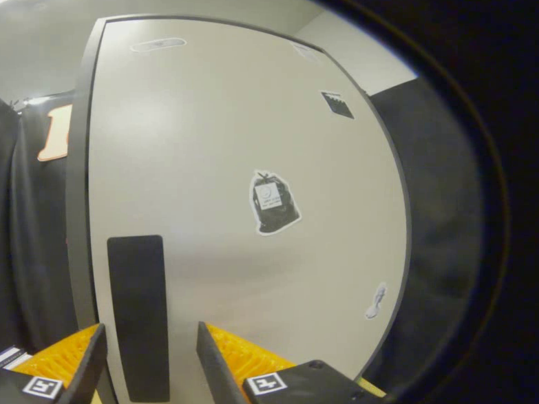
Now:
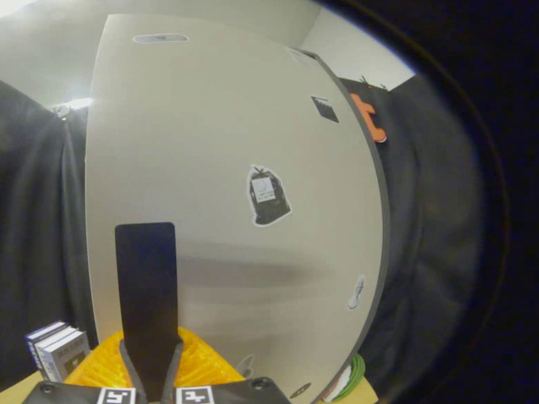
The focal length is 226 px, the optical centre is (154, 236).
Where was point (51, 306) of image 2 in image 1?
[4, 327]
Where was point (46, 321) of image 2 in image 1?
[0, 345]
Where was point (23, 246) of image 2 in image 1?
out of view
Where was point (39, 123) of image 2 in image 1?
out of view
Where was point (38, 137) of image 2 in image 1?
out of view
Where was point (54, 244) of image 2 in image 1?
out of view
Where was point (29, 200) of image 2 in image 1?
out of view
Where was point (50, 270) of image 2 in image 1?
out of view
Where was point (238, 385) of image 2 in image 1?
on the gripper
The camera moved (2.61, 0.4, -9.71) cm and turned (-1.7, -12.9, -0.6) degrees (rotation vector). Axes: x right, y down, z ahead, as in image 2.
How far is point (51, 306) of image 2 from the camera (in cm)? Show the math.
Same point in image 1: (4, 327)
Lens distortion: too large to triangulate
Depth: about 80.9 cm
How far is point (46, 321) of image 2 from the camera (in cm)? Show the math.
Same point in image 1: (0, 345)
Lens distortion: too large to triangulate
Depth: about 77.2 cm
